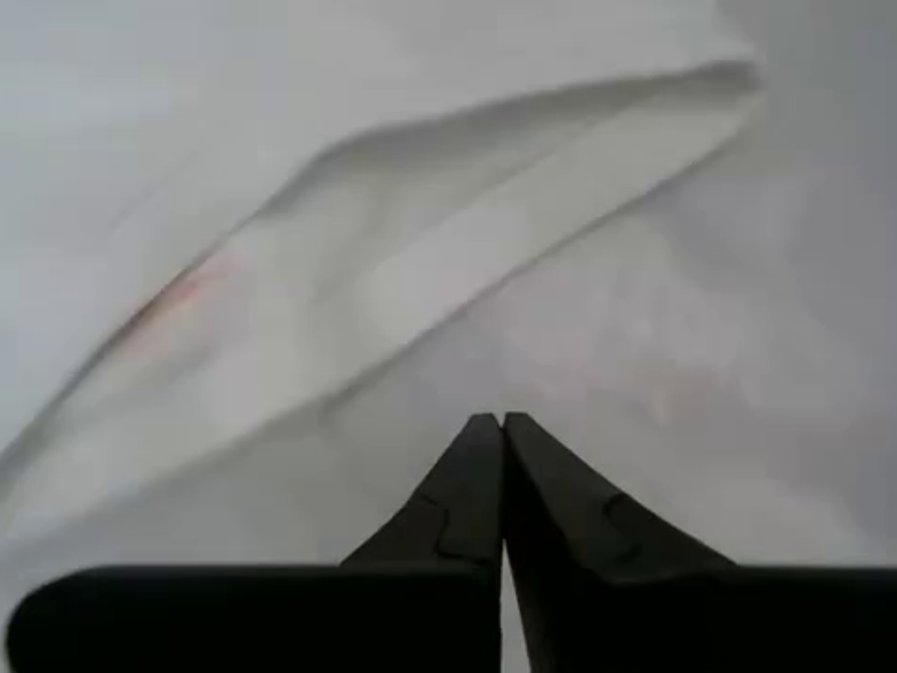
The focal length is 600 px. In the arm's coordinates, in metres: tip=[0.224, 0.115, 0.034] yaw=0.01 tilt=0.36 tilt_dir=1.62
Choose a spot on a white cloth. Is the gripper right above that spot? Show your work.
White cloth: at (73, 137)
Going straight down, the gripper lands at: (485, 405)
Gap right in the image ~ -0.116 m
Gap up in the image ~ 0.074 m
Image right, in the arm's axes = (cos(yaw), sin(yaw)) = (cos(0.01), sin(0.01)) = (1.000, 0.010)
Image up, in the arm's axes = (-sin(yaw), cos(yaw)) = (-0.010, 1.000)
Move = gap right * image right + gap up * image up = -0.116 * (1.000, 0.010) + 0.074 * (-0.010, 1.000) = (-0.117, 0.073) m
Goal = tip + move = (0.224, 0.115) + (-0.117, 0.073) = (0.107, 0.188) m
Length of the move = sqrt((-0.117)**2 + 0.073**2) = 0.138 m
Lined up (within 0.02 m)? 0.138 >= 0.02, so no
